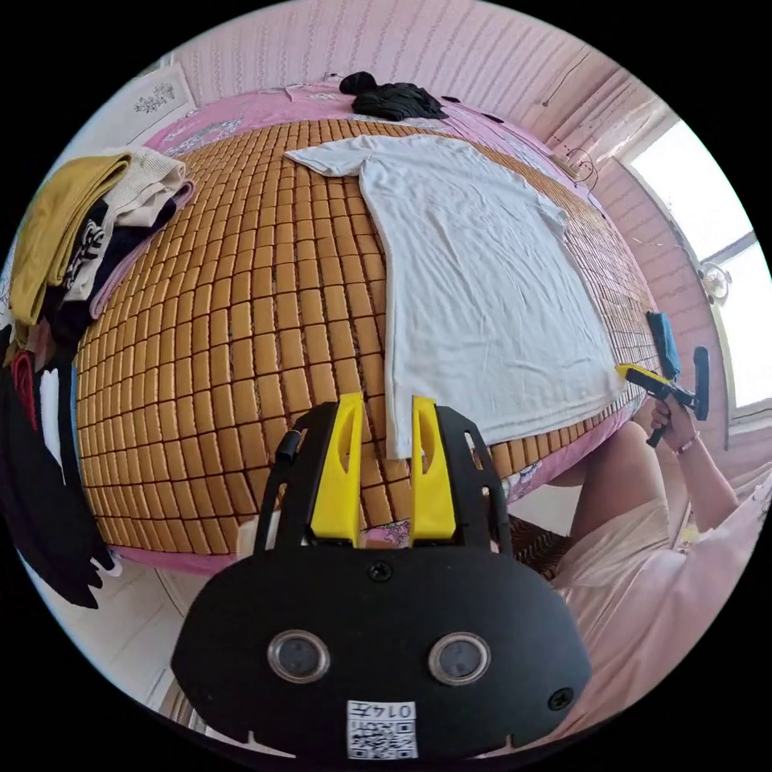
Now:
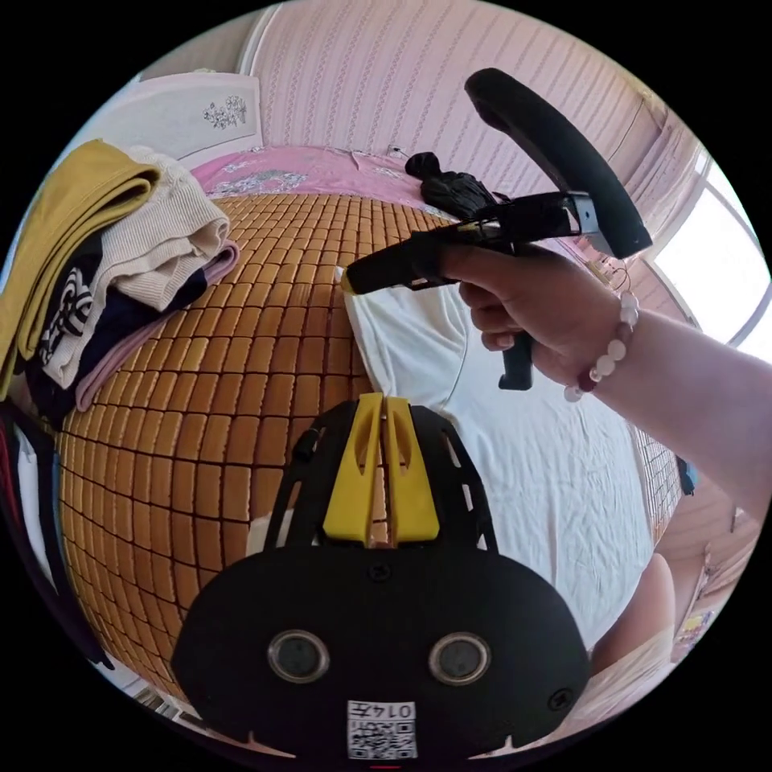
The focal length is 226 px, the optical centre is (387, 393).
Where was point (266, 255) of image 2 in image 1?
[215, 181]
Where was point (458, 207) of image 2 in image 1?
[385, 110]
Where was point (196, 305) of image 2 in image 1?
[170, 223]
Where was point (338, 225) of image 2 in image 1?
[269, 147]
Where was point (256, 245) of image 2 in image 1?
[206, 178]
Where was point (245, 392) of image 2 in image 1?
[208, 252]
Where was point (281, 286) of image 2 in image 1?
[227, 194]
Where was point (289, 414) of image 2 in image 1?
[234, 253]
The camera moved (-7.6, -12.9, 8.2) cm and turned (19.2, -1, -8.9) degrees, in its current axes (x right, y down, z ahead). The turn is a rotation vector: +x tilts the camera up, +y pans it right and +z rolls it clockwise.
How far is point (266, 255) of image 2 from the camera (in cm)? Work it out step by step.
In image 1: (215, 181)
Lens distortion: too large to triangulate
Estimated depth ≈ 23.9 cm
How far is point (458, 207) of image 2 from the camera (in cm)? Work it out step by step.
In image 1: (385, 110)
Lens distortion: too large to triangulate
Estimated depth ≈ 46.0 cm
